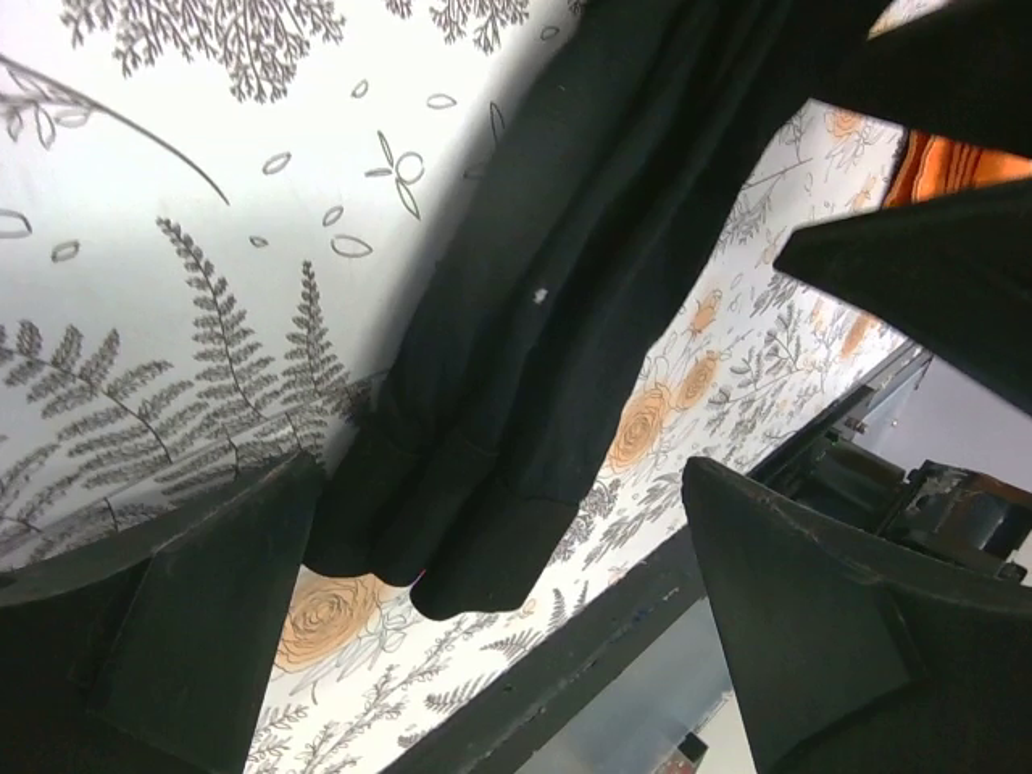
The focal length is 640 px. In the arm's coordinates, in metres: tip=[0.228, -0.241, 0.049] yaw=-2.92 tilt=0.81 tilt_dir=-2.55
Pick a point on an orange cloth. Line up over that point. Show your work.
Orange cloth: at (937, 168)
Where the gripper would land: (440, 428)
Error right in the picture ≈ 0.324 m
Error up in the picture ≈ 0.008 m
Picture right, in the arm's axes = (cos(yaw), sin(yaw)) = (cos(-2.92), sin(-2.92)) = (-0.976, -0.220)
Picture up, in the arm's axes = (-sin(yaw), cos(yaw)) = (0.220, -0.976)
Move = error right × picture right + error up × picture up = 0.324 × (-0.976, -0.220) + 0.008 × (0.220, -0.976) = (-0.314, -0.079) m
Goal = tip + move = (0.228, -0.241) + (-0.314, -0.079) = (-0.086, -0.320) m
Distance to move = √((-0.314)² + (-0.079)²) = 0.324 m
Already lined up (within 0.02 m)? 0.324 ≥ 0.02, so no
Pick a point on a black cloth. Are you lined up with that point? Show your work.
Black cloth: at (621, 165)
Where the gripper would land: (440, 428)
Error right in the picture ≈ 0.051 m
Error up in the picture ≈ 0.058 m
Picture right, in the arm's axes = (cos(yaw), sin(yaw)) = (cos(-2.92), sin(-2.92)) = (-0.976, -0.220)
Picture up, in the arm's axes = (-sin(yaw), cos(yaw)) = (0.220, -0.976)
Move = error right × picture right + error up × picture up = 0.051 × (-0.976, -0.220) + 0.058 × (0.220, -0.976) = (-0.037, -0.068) m
Goal = tip + move = (0.228, -0.241) + (-0.037, -0.068) = (0.191, -0.309) m
Distance to move = √((-0.037)² + (-0.068)²) = 0.077 m
Lined up (within 0.02 m)? 0.077 ≥ 0.02, so no
